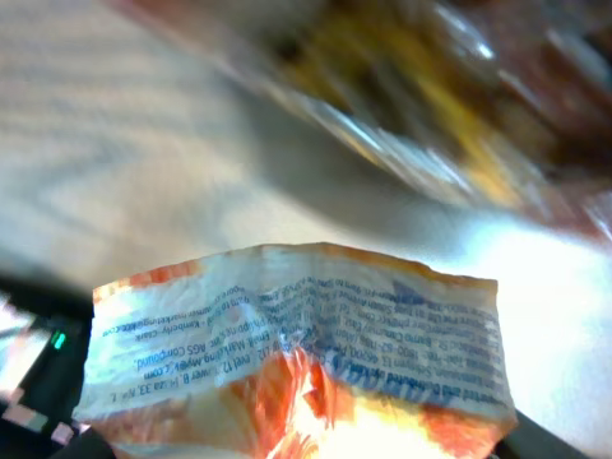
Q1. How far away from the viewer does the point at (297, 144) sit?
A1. 3 in

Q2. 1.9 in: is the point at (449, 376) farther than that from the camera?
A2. yes

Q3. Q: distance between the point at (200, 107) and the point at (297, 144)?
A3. 1 in

